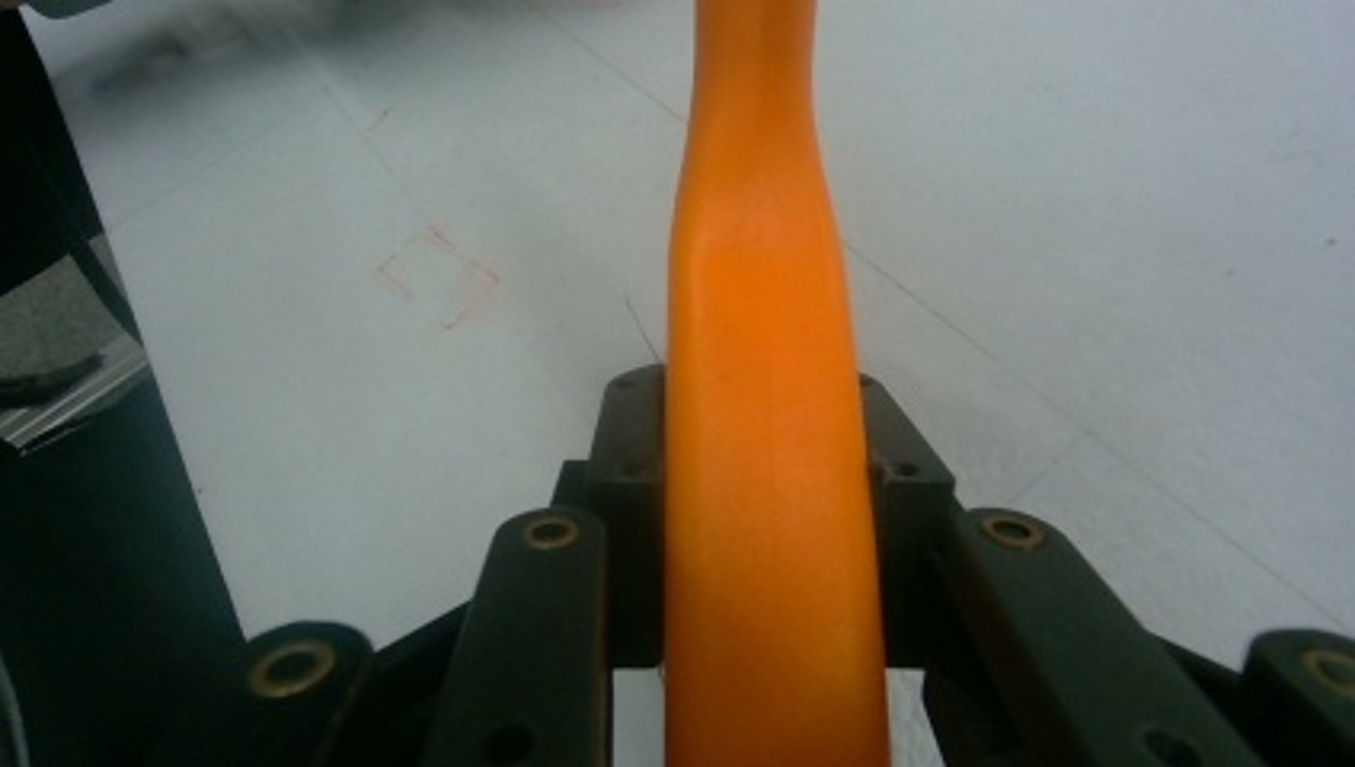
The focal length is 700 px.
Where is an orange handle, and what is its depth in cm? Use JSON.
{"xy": [774, 640], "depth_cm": 7.0}
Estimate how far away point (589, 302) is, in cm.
21.6
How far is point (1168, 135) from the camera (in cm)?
20.2
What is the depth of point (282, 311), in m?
0.24
